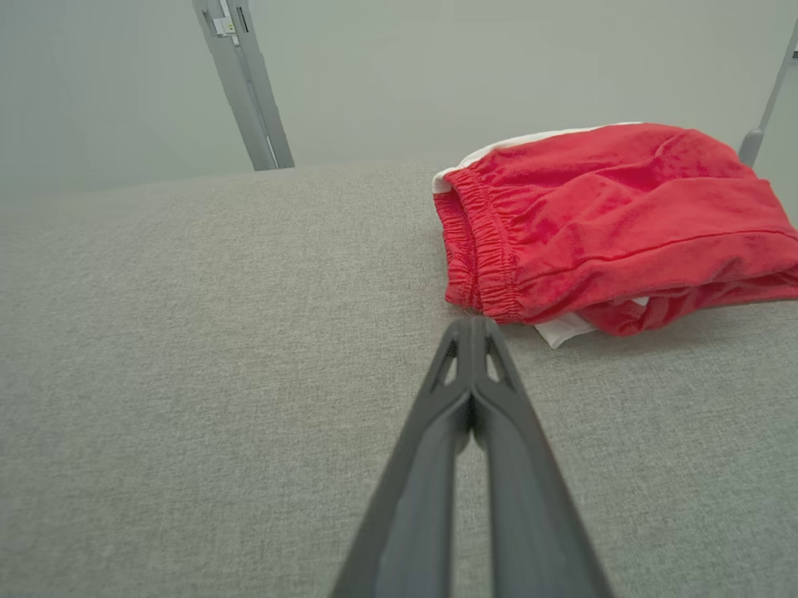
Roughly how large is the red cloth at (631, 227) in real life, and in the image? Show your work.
Physical span ~ 17.1 cm
Edge pixels: (448, 262), (777, 200)
Span in the image = sqrt((777 - 448)**2 + (262 - 200)**2) = 335 px
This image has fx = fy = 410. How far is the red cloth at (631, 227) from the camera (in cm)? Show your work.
Distance from the camera = focal length * physical span / span in the image = 410 * 17.1 / 335 = 20.9 cm
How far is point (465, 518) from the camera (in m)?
0.16
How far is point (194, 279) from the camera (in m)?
0.28
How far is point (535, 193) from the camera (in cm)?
24.5
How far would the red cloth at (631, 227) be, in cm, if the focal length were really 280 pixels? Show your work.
Distance from the camera = focal length * physical span / span in the image = 280 * 17.1 / 335 = 14.3 cm
